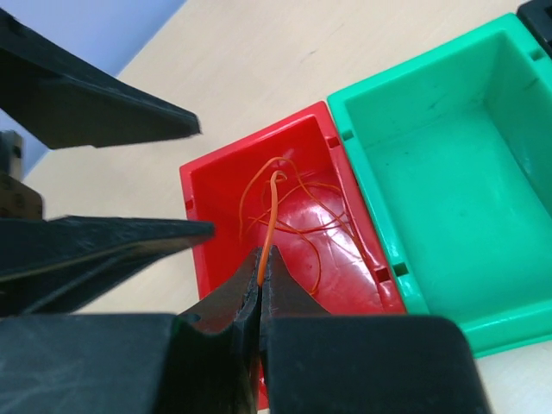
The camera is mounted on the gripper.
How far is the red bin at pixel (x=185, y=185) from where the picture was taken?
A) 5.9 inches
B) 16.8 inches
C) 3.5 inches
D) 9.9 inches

D

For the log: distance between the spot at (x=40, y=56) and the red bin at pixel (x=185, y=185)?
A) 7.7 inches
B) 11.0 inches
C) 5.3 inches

C

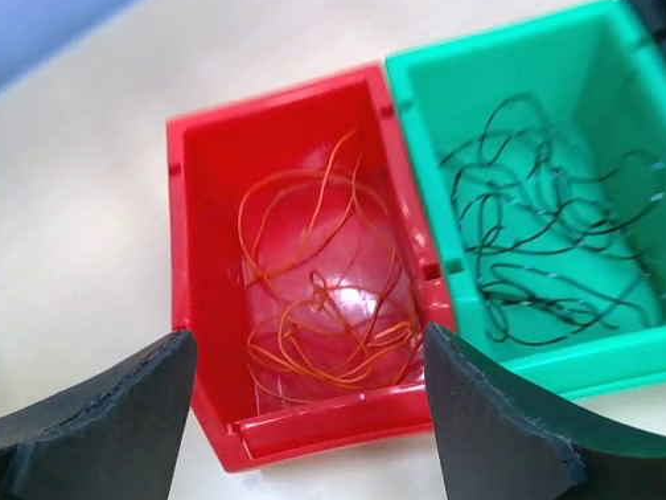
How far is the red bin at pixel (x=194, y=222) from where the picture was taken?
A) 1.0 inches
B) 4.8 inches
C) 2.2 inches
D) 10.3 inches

D

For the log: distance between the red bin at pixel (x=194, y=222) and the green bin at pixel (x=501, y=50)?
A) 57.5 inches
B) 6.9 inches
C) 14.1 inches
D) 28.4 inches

B

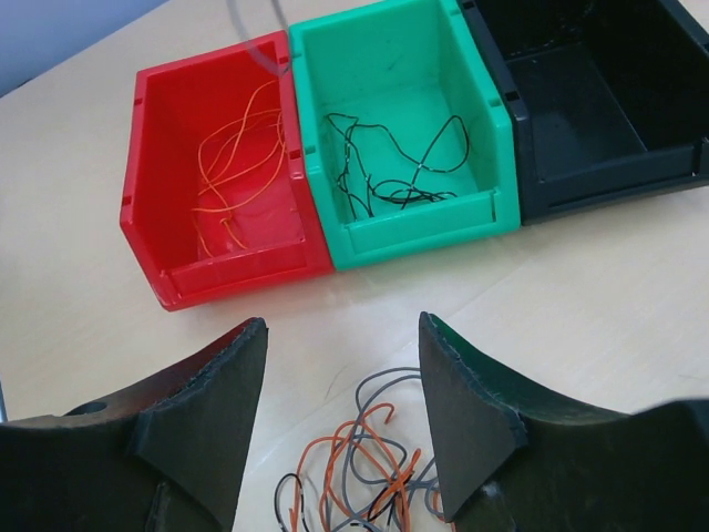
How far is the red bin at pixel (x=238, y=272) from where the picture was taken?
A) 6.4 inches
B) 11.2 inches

B

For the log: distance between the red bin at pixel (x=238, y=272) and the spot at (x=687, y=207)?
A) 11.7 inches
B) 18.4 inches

A

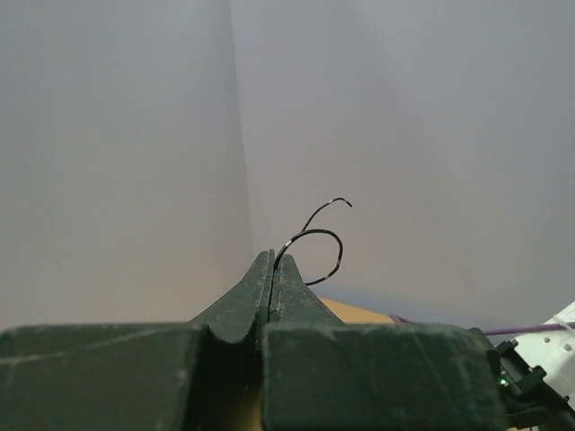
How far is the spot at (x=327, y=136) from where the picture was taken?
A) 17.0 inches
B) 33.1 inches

B

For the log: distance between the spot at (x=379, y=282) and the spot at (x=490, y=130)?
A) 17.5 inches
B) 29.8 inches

A

